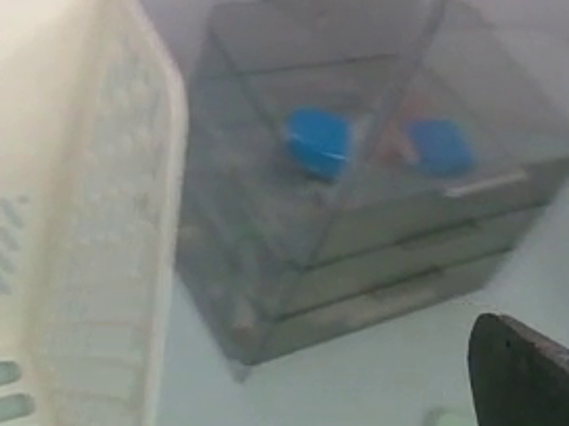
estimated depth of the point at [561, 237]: 82.0 cm
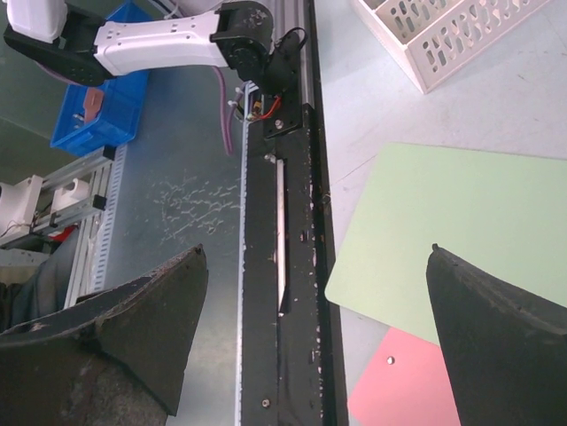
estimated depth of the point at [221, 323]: 55.5 cm
